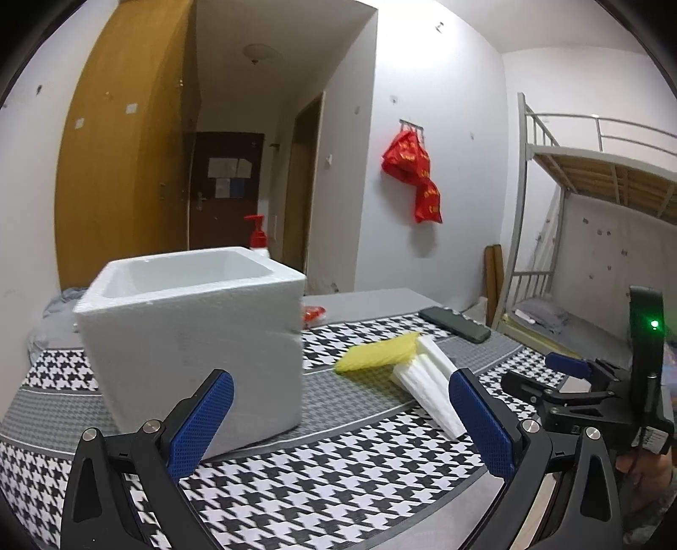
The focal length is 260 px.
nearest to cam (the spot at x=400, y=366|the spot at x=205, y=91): the spot at x=400, y=366
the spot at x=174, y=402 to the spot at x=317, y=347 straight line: 0.9 feet
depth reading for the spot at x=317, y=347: 1.4 feet
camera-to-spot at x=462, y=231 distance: 6.2 feet
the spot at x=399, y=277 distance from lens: 5.7 feet
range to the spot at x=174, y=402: 0.5 feet
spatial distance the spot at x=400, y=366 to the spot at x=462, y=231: 6.3 feet
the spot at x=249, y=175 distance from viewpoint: 11.1 feet
